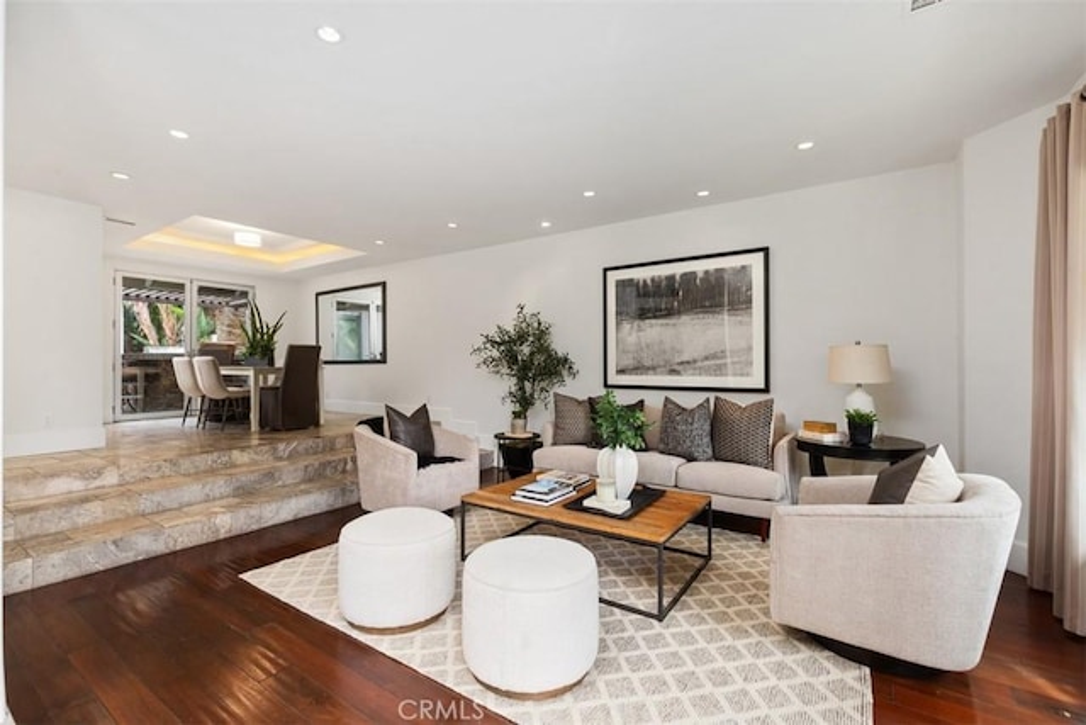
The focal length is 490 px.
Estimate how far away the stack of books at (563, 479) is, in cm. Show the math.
Endpoints: (537, 475), (589, 482)
Real span: about 36.9 cm
Span in the image = sqrt((589 - 537)^2 + (482 - 475)^2) = 52 px
Depth = focal length * real span / span in the image = 490 * 36.9 / 52 = 347.7 cm
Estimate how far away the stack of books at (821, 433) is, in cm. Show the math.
Endpoints: (799, 430), (845, 436)
Real span: about 33.9 cm
Span in the image = sqrt((845 - 799)^2 + (436 - 430)^2) = 46 px
Depth = focal length * real span / span in the image = 490 * 33.9 / 46 = 361.1 cm
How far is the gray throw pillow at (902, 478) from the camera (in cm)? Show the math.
Endpoints: (868, 502), (936, 446)
Real span: about 40.2 cm
Span in the image = sqrt((936 - 868)^2 + (502 - 446)^2) = 88 px
Depth = focal length * real span / span in the image = 490 * 40.2 / 88 = 223.8 cm
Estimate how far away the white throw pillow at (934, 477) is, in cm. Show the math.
Endpoints: (939, 443), (939, 503)
Real span: about 25.8 cm
Span in the image = 503 - 443 = 60 px
Depth = focal length * real span / span in the image = 490 * 25.8 / 60 = 210.7 cm
